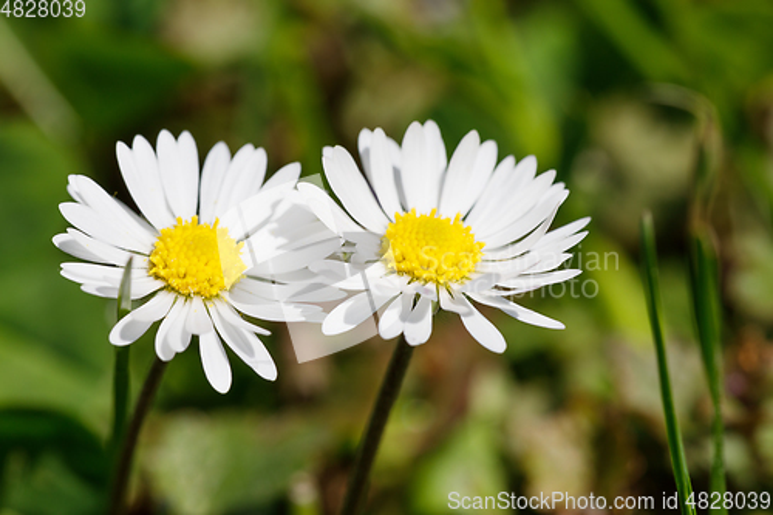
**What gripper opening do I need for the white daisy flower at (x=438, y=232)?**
2.2 centimeters

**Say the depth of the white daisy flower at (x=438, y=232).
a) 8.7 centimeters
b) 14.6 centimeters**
a

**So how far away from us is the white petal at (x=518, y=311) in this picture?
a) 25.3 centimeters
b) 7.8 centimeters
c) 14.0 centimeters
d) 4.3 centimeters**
b

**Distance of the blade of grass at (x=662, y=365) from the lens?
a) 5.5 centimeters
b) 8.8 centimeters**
b

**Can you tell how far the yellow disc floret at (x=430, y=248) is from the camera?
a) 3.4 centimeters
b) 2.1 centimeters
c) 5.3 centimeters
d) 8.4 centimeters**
d

